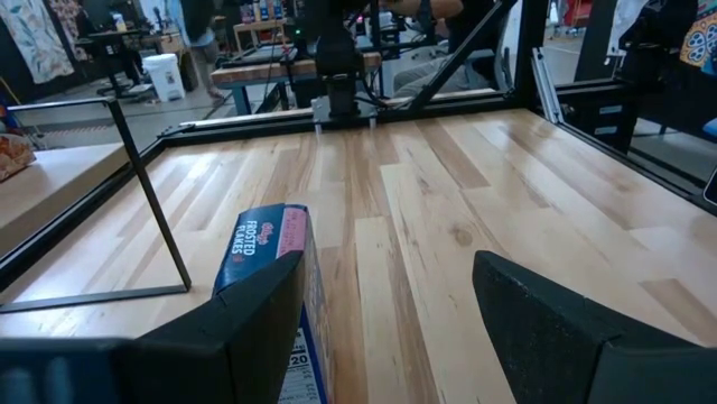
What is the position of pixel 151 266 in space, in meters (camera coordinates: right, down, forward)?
(-0.221, 0.065, 0.381)

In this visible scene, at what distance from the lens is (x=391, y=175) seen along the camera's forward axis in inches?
20.33

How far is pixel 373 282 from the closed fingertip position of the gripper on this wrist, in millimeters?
225

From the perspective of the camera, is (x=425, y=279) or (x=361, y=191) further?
(x=361, y=191)

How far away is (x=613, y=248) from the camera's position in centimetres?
33.5

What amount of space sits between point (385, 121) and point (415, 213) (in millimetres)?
357

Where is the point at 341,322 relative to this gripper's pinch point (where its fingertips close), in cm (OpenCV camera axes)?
(-2.6, 7.5, 18.1)

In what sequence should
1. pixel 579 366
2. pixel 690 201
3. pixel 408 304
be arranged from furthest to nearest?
pixel 690 201, pixel 408 304, pixel 579 366

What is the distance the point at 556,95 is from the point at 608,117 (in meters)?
0.175

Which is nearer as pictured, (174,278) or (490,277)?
(490,277)

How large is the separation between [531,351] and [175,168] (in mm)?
666

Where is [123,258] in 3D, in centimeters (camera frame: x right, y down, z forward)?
(-26.3, 5.9, 39.9)

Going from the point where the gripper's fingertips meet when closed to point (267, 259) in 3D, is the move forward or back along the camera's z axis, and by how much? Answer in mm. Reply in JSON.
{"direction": "forward", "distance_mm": 52}

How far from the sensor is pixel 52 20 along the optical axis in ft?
12.627

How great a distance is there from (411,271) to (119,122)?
263 millimetres

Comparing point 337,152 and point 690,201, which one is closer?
point 690,201

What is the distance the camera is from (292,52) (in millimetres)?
1783

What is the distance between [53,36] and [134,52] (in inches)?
29.49

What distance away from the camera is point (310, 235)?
8.05 inches

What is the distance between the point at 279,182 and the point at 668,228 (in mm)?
463

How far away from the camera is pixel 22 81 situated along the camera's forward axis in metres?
3.879

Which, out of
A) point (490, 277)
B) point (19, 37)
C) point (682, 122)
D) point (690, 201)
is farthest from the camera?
point (19, 37)

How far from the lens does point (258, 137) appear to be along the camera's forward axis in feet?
2.410

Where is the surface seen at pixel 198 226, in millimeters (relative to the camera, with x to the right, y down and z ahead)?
(-200, 26, 448)

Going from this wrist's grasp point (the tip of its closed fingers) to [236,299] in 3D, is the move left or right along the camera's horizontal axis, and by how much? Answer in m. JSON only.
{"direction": "left", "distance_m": 0.035}

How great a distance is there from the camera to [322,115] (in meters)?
0.730

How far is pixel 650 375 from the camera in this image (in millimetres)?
49
